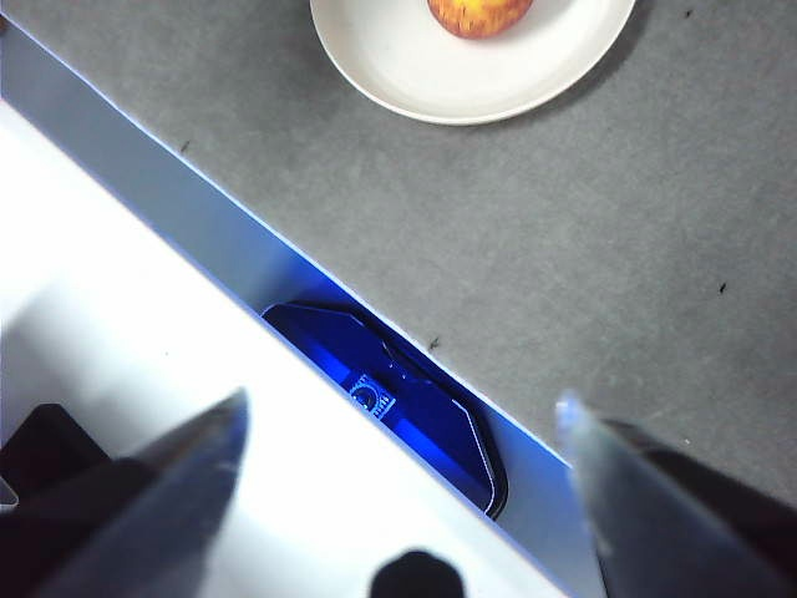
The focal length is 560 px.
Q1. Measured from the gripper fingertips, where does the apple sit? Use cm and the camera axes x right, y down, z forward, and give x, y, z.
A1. [3.8, -18.2, 18.4]

